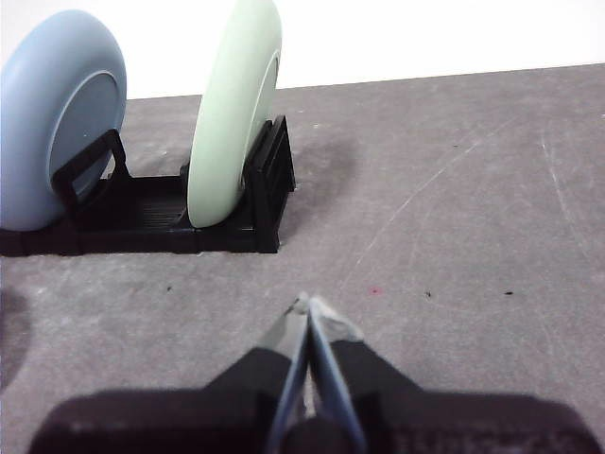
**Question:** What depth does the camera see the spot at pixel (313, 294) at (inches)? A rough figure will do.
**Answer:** 13 in

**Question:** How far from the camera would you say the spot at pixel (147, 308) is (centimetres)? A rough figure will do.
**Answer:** 33 cm

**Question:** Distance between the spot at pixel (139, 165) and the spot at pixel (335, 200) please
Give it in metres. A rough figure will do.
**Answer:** 0.29 m

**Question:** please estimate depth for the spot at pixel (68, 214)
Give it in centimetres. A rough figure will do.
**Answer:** 38 cm

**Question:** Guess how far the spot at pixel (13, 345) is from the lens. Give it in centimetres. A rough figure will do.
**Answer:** 31 cm

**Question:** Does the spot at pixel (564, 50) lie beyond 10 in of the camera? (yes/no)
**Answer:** yes

